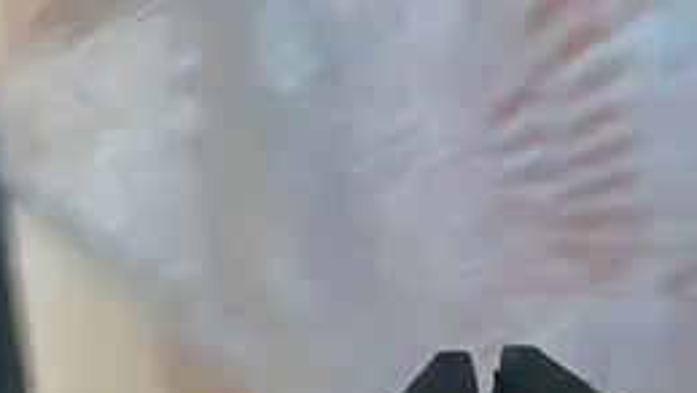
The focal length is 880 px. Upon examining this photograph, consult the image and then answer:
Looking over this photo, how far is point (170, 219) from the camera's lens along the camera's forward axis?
0.721 ft

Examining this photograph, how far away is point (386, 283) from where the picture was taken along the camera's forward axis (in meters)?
0.207

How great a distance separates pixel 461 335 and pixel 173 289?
0.071 m

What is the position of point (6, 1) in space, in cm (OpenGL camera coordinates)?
(-9.2, 5.3, -24.4)

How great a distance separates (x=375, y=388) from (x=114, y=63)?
0.108 m

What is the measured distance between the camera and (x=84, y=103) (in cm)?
23.1

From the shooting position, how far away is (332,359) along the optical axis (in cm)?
20.4

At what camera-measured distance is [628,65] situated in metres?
0.205

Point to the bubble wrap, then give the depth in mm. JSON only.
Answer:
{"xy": [614, 146], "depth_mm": 202}

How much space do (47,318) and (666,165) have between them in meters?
0.153

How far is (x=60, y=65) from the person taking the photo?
0.769ft

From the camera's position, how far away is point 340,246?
0.211 m

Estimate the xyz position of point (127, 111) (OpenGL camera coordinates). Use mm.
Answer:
(-56, 22, -229)

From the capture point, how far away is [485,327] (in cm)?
20.0
